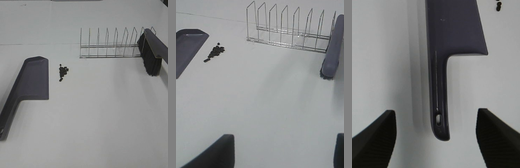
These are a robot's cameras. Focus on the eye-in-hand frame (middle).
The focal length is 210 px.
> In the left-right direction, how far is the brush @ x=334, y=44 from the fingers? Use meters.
0.126 right
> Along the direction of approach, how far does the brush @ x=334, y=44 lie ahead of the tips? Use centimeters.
40.4
